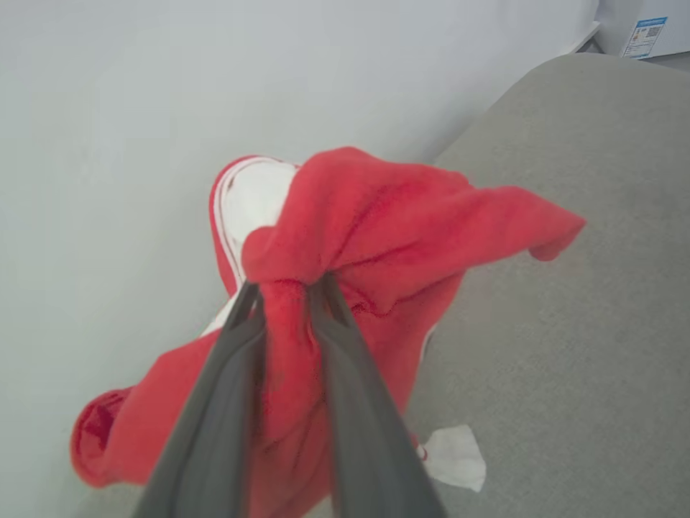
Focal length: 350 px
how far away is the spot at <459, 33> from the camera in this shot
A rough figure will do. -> about 21 inches
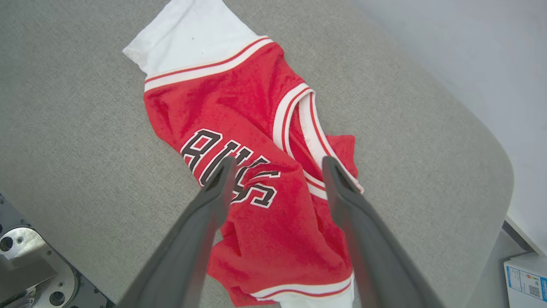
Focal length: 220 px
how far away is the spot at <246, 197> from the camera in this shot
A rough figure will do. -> about 8 inches
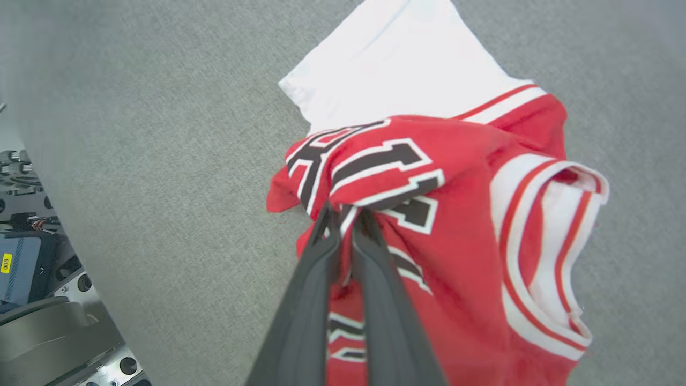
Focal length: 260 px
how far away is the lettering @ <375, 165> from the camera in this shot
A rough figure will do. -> about 4 inches
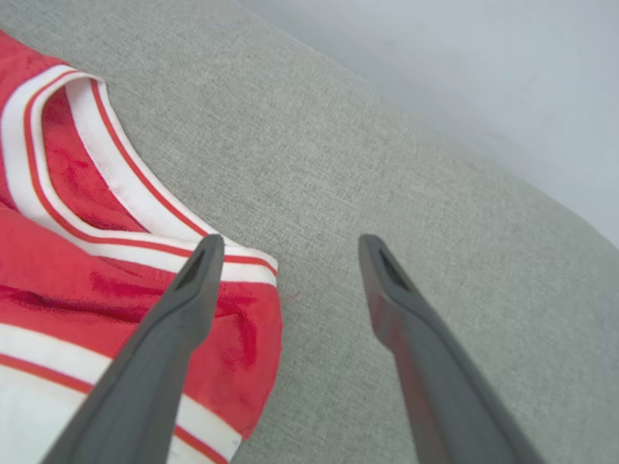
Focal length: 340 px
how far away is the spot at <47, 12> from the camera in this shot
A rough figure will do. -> about 7 inches
